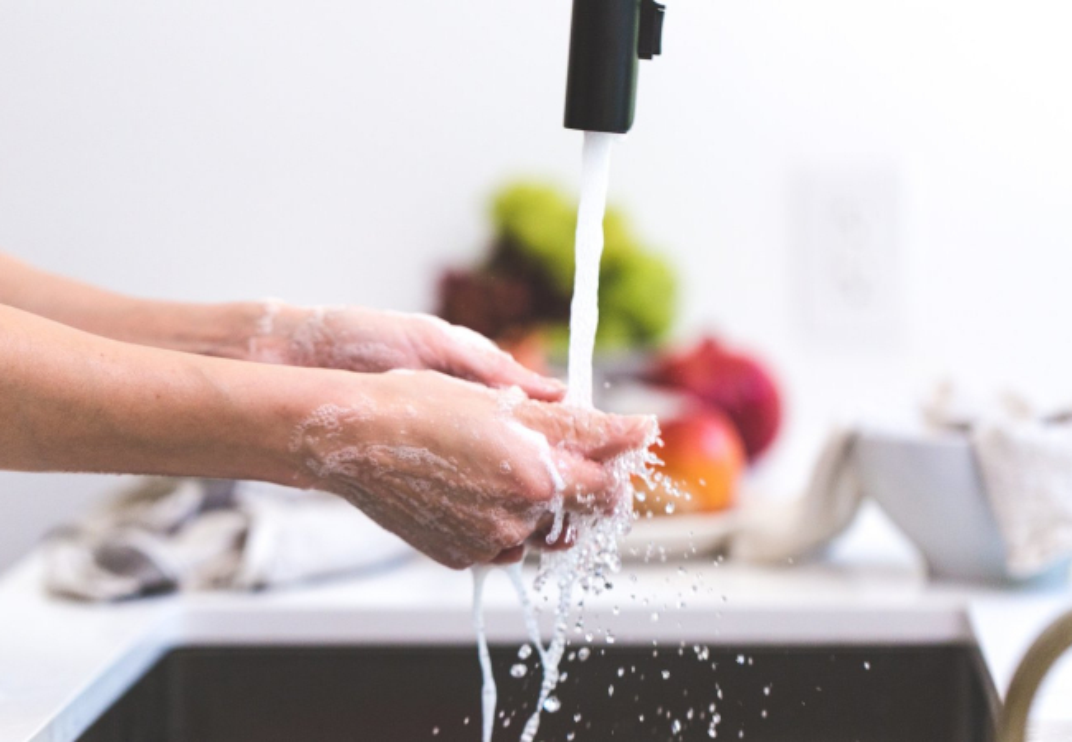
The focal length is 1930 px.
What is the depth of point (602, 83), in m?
0.855
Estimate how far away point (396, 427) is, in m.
0.873
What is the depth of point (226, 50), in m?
1.422
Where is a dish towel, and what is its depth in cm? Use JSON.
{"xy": [213, 541], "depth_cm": 113.3}
